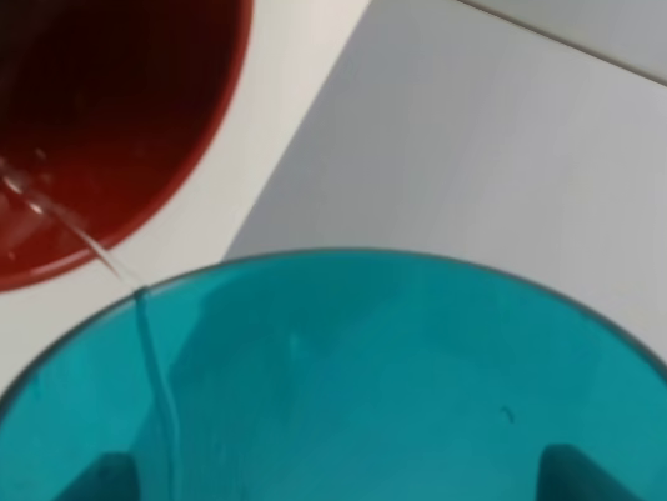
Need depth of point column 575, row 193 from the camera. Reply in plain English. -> It's roughly 383mm from the lens.
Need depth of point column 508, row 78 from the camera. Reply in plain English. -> It's roughly 409mm from the lens.
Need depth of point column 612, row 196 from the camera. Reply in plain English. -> It's roughly 374mm from the lens.
